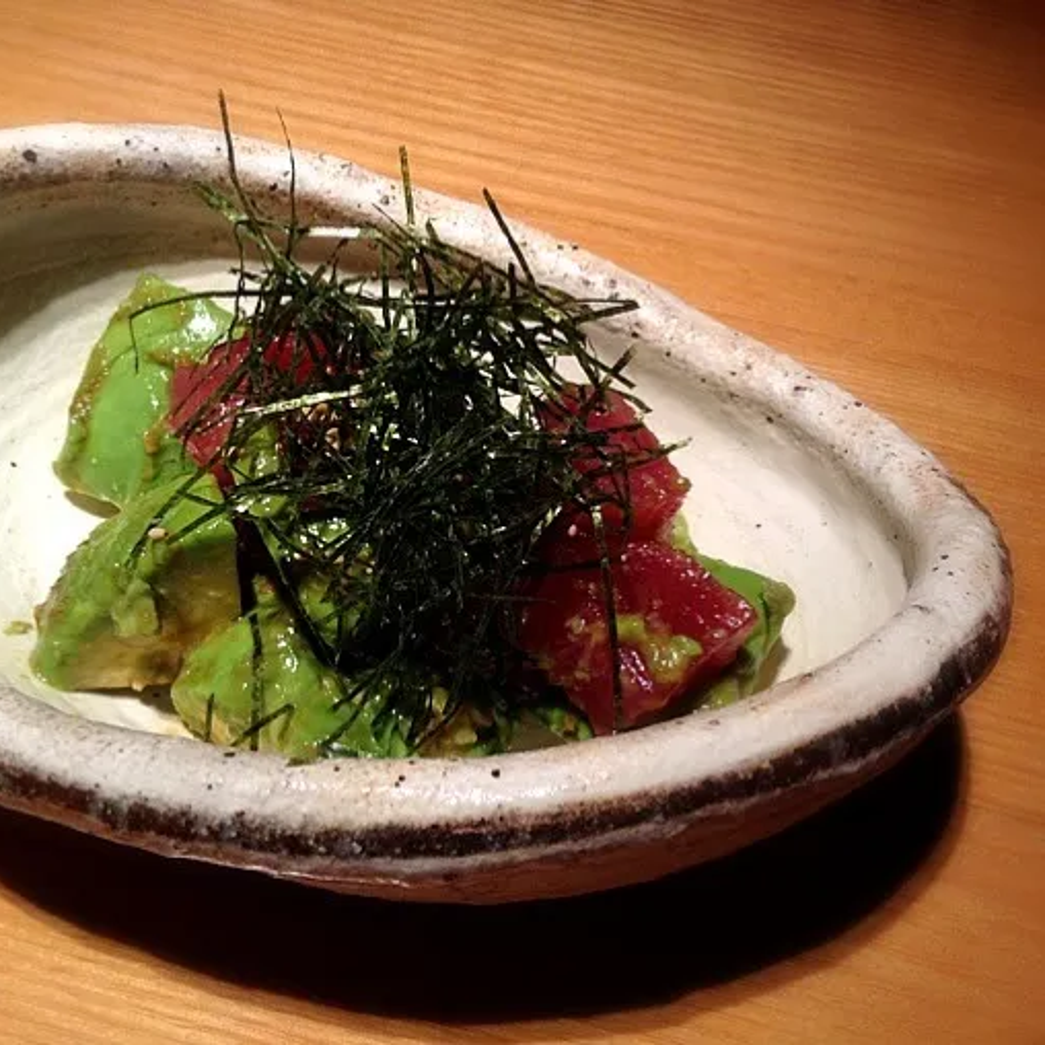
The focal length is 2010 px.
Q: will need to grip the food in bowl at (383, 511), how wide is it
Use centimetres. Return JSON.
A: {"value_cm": 10}
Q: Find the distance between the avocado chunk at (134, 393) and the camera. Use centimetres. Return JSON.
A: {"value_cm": 28}
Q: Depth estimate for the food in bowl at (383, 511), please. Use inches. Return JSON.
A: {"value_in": 10}
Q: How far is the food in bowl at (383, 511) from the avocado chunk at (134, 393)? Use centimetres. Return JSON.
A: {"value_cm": 5}
